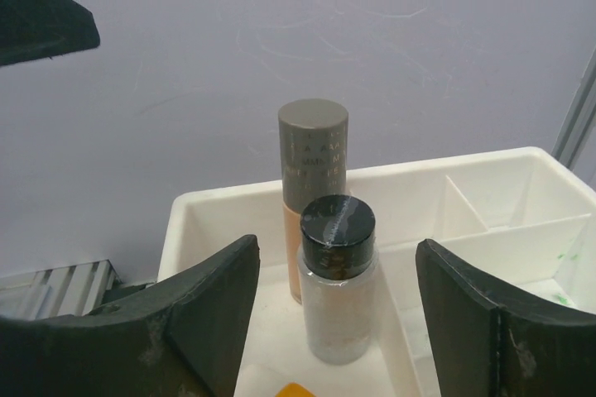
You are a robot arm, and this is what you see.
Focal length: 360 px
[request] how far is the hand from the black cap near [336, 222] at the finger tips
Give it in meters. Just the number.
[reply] 0.018
